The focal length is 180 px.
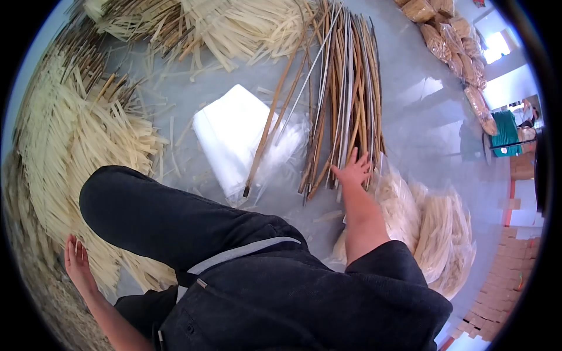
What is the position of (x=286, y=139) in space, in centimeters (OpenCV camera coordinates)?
(4.3, -12.9, 68.7)

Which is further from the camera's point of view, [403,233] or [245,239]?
[403,233]

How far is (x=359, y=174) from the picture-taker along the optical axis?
1.845 ft

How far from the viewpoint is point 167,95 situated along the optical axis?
26.93 inches

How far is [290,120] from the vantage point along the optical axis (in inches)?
27.75

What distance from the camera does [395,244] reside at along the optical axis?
0.513 ft

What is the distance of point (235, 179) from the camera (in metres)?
0.682

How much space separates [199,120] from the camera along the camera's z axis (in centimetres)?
68.8

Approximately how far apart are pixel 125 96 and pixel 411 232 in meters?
1.311

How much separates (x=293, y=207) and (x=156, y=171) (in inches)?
24.11

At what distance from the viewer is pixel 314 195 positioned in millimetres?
713

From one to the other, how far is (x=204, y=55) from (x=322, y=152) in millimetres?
753

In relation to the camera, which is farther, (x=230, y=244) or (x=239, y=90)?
(x=239, y=90)

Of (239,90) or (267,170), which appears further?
(239,90)

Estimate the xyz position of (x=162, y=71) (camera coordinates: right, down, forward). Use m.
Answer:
(-0.584, -0.519, 0.683)

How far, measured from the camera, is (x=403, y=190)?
1.660 ft

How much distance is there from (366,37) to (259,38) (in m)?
0.680

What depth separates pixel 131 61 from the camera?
0.669 meters

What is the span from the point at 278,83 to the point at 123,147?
0.750 m

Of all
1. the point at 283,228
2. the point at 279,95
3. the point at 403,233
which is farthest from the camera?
the point at 279,95

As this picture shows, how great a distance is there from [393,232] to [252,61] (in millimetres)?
914

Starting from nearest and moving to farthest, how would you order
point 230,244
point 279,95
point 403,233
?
1. point 230,244
2. point 403,233
3. point 279,95

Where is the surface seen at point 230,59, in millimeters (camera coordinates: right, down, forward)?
(-214, -538, 712)
